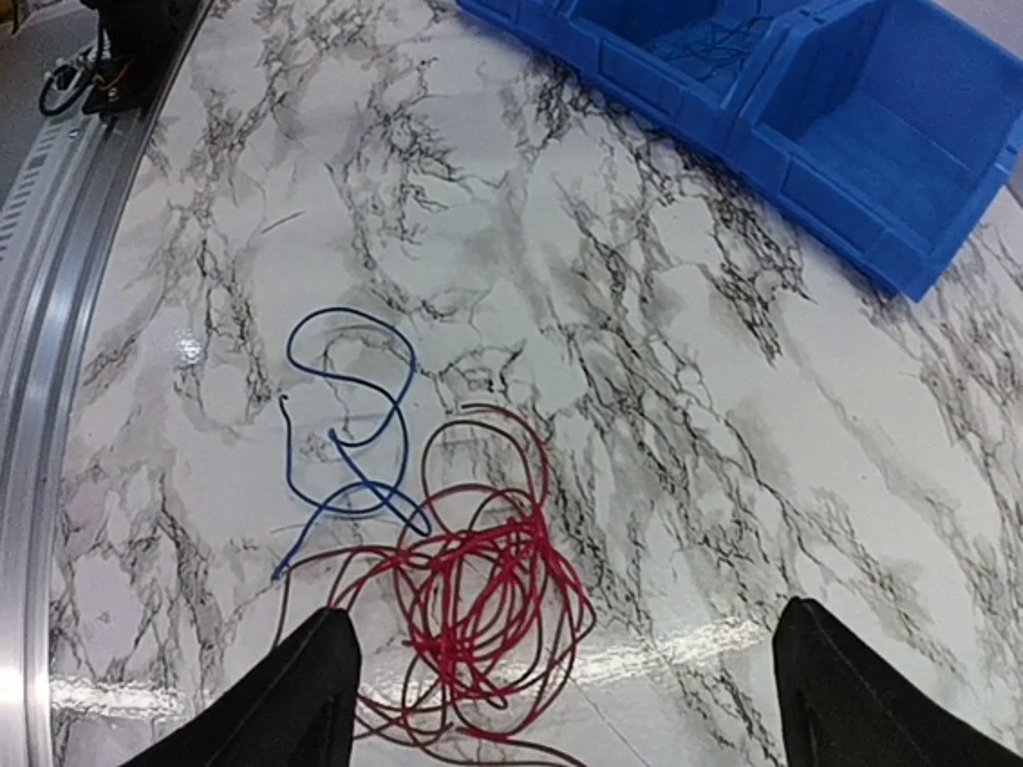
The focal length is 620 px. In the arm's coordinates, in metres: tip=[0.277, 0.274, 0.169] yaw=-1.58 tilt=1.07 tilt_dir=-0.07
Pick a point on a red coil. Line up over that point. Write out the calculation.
Red coil: pixel (496, 644)
Spot straight below the gripper: (520, 682)
Offset right in the picture ~ -0.010 m
Offset up in the picture ~ 0.016 m
Picture right, in the arm's axes = (cos(yaw), sin(yaw)) = (cos(-1.58), sin(-1.58)) = (-0.009, -1.000)
Picture up, in the arm's axes = (-sin(yaw), cos(yaw)) = (1.000, -0.009)
Move = offset right * picture right + offset up * picture up = -0.010 * (-0.009, -1.000) + 0.016 * (1.000, -0.009) = (0.016, 0.010) m
Target = tip + move = (0.277, 0.274) + (0.016, 0.010) = (0.293, 0.284) m
Distance to move = sqrt(0.016**2 + 0.010**2) = 0.019 m
Already lined up (within 0.02 m)? 0.019 < 0.02, so yes
